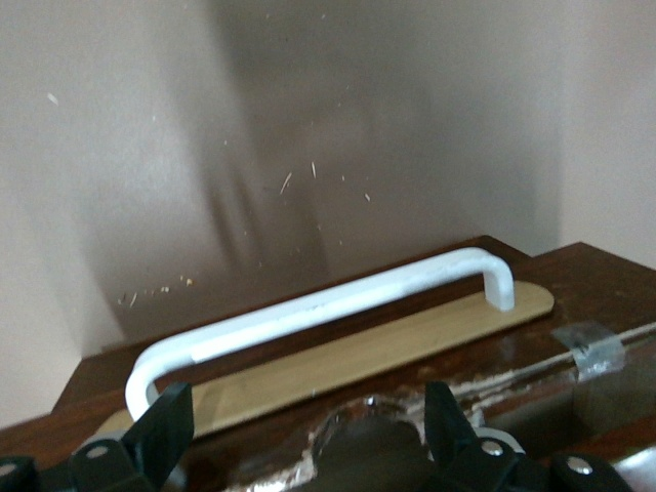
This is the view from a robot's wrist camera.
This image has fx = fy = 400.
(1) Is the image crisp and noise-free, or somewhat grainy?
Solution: Somewhat grainy
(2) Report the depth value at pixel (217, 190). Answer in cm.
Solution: roughly 28.6 cm
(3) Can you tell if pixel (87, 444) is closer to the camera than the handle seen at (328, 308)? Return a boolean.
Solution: true
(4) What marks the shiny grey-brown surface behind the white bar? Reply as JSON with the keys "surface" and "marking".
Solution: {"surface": "shiny grey-brown wall", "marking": "small pale scratches and chips"}
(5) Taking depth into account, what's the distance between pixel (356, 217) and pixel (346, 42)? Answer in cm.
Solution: roughly 12.7 cm
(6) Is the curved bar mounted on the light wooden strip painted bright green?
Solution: No
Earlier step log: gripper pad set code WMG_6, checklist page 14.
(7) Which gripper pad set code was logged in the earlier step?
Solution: The gripper pad set code logged was WMG_6.
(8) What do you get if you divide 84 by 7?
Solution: Dividing 84 by 7 gives 12.
